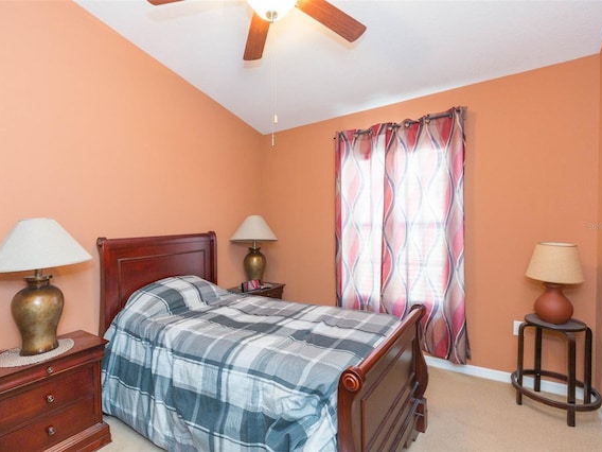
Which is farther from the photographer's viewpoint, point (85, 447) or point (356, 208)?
point (356, 208)

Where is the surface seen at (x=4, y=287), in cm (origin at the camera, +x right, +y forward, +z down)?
(-186, 192, 38)

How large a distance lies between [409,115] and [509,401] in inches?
100

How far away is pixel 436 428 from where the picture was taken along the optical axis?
7.23 feet

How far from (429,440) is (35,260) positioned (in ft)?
8.42

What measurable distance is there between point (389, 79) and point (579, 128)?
1.46 metres

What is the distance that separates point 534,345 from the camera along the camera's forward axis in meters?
2.67

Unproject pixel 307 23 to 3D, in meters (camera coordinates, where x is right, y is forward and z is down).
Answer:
(0.05, 2.36, -1.49)

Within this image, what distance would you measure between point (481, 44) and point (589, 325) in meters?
2.22

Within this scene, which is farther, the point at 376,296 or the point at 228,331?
the point at 376,296

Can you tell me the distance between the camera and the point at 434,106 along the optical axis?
9.97ft

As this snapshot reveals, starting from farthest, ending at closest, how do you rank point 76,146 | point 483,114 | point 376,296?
point 376,296 > point 483,114 > point 76,146

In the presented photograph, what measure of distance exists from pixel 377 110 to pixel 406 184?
0.83 meters

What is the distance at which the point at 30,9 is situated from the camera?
2.03 meters

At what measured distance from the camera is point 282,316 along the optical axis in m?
2.31

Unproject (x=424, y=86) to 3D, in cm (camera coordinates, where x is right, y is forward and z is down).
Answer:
(111, 294, -126)

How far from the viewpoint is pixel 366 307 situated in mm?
3368

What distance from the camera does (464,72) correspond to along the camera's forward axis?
107 inches

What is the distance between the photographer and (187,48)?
8.75ft

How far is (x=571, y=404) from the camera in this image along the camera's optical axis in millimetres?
2171

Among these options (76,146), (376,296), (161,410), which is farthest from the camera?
(376,296)

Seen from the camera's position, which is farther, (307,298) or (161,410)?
(307,298)

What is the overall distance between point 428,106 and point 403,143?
0.40 meters
